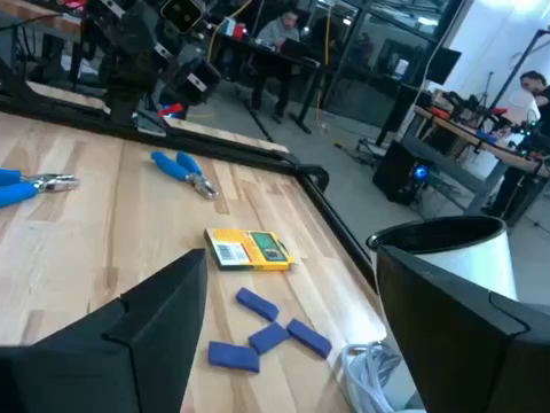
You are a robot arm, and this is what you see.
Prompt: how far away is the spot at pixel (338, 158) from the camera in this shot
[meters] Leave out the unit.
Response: 4.23

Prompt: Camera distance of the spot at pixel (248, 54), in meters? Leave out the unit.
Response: 4.53

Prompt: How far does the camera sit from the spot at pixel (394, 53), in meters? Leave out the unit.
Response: 4.79

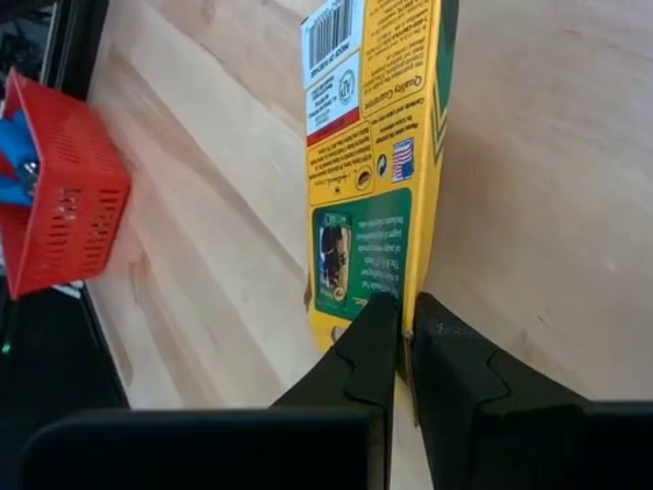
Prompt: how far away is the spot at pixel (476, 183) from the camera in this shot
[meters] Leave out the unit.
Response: 0.13

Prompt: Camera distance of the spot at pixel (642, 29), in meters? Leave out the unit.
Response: 0.10

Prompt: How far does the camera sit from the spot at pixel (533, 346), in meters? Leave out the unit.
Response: 0.11

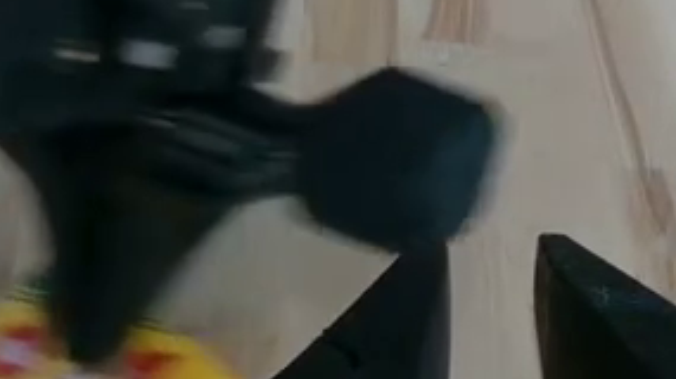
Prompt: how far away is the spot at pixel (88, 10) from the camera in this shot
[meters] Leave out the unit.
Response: 0.16

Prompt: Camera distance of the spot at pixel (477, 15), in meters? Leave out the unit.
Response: 0.35

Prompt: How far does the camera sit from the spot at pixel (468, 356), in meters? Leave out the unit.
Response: 0.26

